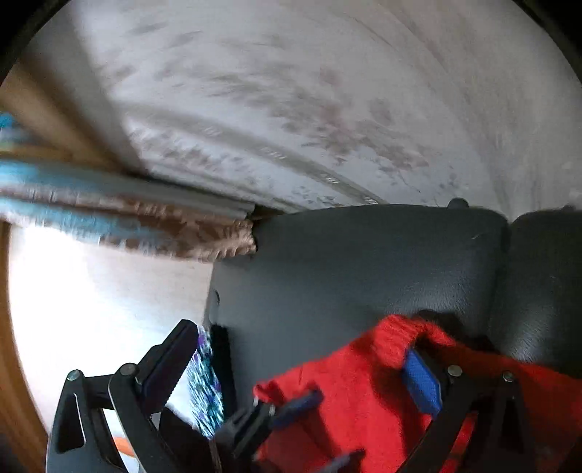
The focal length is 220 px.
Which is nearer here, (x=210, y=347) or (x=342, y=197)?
(x=342, y=197)

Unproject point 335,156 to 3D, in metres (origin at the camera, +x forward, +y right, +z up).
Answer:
(0.143, 0.032, 0.068)

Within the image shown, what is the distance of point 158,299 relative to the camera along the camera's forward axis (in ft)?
5.004

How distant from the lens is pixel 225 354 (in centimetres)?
45.3

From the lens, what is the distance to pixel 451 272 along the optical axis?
12.1 cm

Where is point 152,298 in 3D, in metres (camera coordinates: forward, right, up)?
(1.502, -1.085, -0.354)

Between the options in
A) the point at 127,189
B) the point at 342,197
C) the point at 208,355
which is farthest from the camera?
the point at 208,355

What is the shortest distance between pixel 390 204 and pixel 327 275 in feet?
0.330

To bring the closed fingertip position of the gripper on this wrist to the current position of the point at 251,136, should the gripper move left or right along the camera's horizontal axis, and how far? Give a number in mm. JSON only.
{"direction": "left", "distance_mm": 29}

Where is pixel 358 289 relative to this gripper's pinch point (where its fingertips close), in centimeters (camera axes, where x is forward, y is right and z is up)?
(6.6, 6.1, 0.4)

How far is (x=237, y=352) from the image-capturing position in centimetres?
42.1

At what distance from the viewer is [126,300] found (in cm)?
138.9

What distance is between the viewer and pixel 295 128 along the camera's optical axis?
4.74 inches

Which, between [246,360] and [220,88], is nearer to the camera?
[220,88]

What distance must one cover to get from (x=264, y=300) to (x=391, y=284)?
0.242 metres

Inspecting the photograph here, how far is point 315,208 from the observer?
0.307 m

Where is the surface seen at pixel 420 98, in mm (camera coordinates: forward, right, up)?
(64, 54, 64)

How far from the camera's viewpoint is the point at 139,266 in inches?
57.30

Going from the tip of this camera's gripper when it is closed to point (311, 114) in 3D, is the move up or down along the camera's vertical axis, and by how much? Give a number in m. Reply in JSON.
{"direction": "up", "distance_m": 0.111}

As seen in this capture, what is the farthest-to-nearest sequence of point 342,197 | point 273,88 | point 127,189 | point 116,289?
point 116,289
point 127,189
point 342,197
point 273,88

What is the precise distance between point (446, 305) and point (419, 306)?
0.072 ft

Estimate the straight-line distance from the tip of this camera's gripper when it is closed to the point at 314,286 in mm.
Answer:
131

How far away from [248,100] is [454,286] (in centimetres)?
16.8

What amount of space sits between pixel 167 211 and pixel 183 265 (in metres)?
1.424

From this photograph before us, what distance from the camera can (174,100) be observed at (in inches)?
4.07

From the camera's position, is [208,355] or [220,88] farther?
[208,355]
